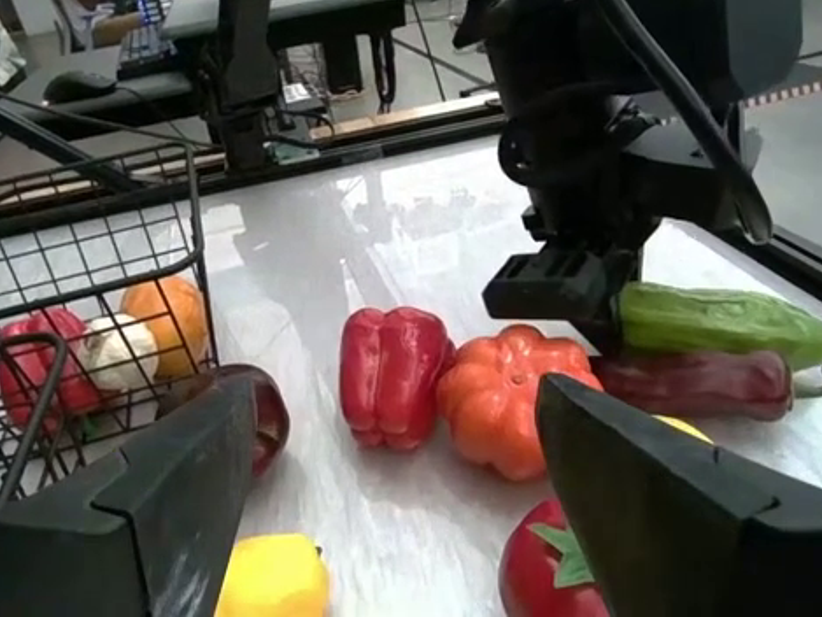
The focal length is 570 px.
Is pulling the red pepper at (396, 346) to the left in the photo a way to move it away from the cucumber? Yes.
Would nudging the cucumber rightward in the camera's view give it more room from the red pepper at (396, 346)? Yes.
